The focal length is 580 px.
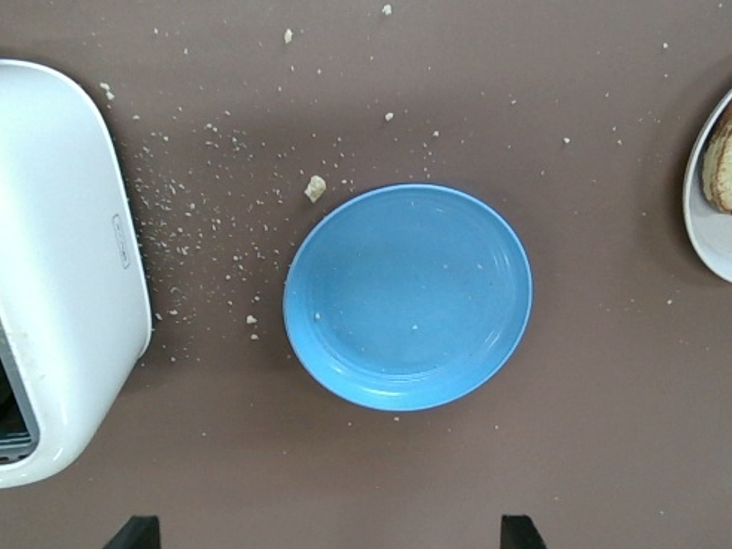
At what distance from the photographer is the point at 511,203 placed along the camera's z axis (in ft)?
1.495

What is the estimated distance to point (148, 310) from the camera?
445mm

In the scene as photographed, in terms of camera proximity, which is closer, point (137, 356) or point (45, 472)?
point (45, 472)

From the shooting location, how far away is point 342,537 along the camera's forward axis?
57.8cm

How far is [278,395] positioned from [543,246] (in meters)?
0.259

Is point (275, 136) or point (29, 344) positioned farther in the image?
point (275, 136)

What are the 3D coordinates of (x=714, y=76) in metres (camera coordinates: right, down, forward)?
(0.259, -0.147, 0.432)

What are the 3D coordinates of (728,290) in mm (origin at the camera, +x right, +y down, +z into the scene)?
(320, 15, 503)

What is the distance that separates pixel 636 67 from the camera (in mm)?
425

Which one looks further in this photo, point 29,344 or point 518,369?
point 518,369

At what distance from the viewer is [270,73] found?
1.329 ft

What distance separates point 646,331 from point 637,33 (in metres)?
0.249

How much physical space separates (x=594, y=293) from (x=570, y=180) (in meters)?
0.105

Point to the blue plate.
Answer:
[409,296]

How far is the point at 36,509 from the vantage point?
532 mm

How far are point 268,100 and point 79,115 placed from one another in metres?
0.122

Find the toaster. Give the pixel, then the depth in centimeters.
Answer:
(24, 244), 28.2 centimeters

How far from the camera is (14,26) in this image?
0.381 metres

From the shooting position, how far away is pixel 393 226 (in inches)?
17.57
